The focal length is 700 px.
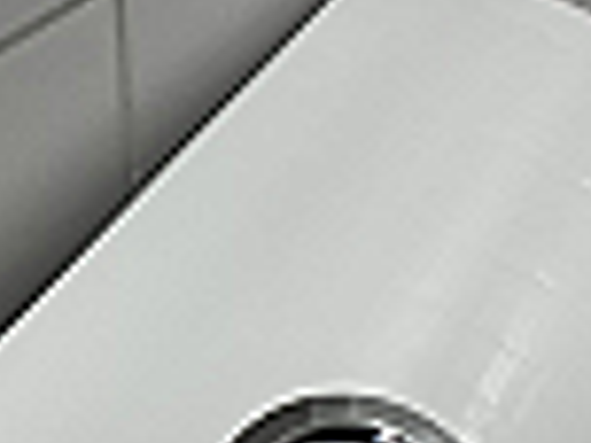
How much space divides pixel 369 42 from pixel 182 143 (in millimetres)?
76

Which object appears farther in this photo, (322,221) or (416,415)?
(322,221)

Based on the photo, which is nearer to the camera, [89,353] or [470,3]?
[89,353]

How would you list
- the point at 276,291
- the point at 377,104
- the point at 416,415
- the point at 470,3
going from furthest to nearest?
1. the point at 470,3
2. the point at 377,104
3. the point at 276,291
4. the point at 416,415

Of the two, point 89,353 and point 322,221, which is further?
point 322,221

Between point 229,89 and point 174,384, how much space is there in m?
0.129

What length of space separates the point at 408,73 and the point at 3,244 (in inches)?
5.64

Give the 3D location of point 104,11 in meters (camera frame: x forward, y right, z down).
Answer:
(0.178, -0.048, -0.052)

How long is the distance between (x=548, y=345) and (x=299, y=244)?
6.8 cm

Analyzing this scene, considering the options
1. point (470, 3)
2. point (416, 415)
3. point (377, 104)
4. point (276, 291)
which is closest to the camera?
point (416, 415)

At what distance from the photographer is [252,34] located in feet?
0.828

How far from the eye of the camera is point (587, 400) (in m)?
0.162

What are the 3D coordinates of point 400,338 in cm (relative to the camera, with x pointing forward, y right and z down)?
(17.0, 2.6, 2.9)

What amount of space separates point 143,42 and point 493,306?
0.392 ft

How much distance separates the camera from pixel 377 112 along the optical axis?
230 millimetres

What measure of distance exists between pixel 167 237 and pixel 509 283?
0.301 ft

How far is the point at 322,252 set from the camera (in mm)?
188

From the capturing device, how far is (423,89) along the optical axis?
24.1cm

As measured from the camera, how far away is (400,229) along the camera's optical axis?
0.195m

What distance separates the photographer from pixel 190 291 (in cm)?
17.5

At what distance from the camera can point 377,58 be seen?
0.251 m

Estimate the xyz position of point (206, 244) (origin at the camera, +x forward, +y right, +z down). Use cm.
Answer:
(18.6, -2.4, 0.6)

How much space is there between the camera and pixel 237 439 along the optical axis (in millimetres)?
145
